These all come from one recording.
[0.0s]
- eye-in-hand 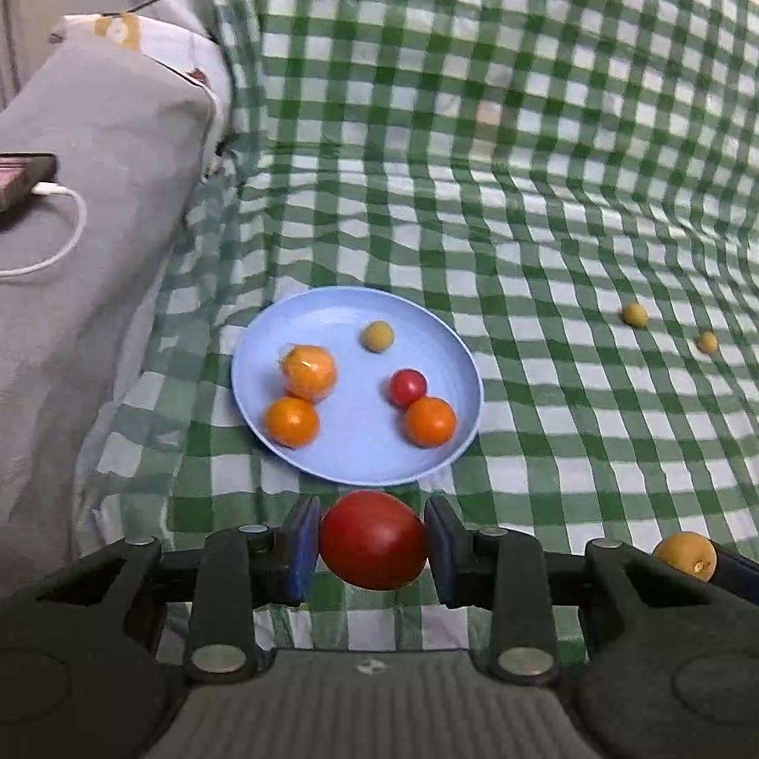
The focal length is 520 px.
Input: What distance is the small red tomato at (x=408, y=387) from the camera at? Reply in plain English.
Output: Measured from the camera, the small red tomato at (x=408, y=387) is 0.395m away.
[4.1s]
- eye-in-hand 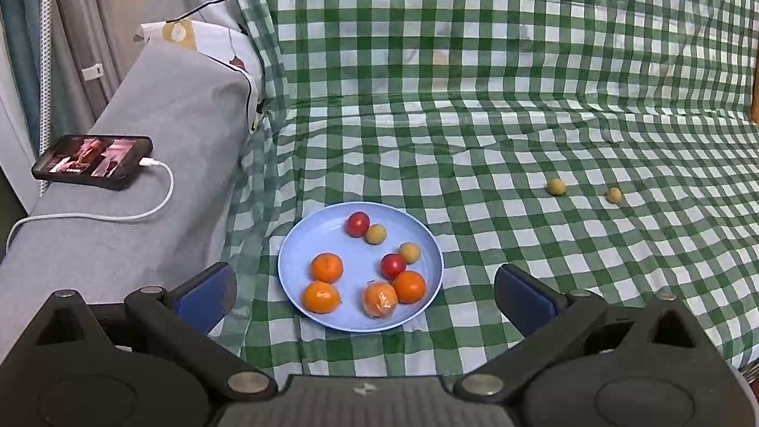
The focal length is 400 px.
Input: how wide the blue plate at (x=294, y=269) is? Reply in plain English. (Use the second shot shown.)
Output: For the blue plate at (x=294, y=269), the width is 0.194m.
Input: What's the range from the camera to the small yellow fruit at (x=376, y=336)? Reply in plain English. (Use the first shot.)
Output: The distance between the lens and the small yellow fruit at (x=376, y=336) is 0.431m.
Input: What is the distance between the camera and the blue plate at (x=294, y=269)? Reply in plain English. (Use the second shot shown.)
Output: The range from the camera to the blue plate at (x=294, y=269) is 0.453m.
